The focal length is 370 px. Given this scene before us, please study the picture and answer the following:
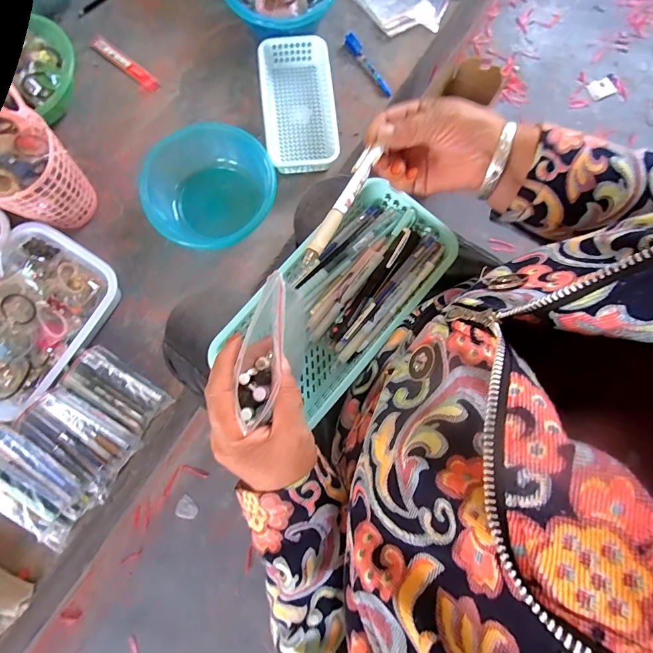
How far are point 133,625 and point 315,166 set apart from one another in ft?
3.186

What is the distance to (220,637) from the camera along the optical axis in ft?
2.538

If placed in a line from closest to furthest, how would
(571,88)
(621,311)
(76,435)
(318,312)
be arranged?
1. (621,311)
2. (318,312)
3. (76,435)
4. (571,88)

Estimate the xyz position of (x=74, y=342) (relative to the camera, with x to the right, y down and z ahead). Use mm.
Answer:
(-412, 26, 610)

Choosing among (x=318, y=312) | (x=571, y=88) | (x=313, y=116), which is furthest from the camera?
(x=571, y=88)

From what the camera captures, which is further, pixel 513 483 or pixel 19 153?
pixel 19 153

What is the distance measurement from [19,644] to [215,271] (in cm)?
81.1

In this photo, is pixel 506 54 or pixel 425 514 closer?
pixel 425 514

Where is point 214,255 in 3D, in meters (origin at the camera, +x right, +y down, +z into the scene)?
(-0.205, -0.131, 0.684)

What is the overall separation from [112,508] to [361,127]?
85.4 centimetres

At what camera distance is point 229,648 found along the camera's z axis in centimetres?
77.2

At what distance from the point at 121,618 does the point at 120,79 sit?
107.8cm

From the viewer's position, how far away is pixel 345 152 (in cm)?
73.2

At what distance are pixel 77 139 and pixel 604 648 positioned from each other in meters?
0.961

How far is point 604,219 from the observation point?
309 mm

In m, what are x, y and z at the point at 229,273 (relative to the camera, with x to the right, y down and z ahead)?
(-0.174, -0.096, 0.669)

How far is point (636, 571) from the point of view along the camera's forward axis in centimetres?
11.5

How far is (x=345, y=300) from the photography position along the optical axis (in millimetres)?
385

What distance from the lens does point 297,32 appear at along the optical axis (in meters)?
0.733

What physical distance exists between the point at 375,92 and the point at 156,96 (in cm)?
44.6

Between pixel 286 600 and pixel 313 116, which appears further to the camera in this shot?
pixel 313 116

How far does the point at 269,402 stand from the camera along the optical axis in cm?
25.8

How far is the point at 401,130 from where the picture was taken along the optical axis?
0.991 ft
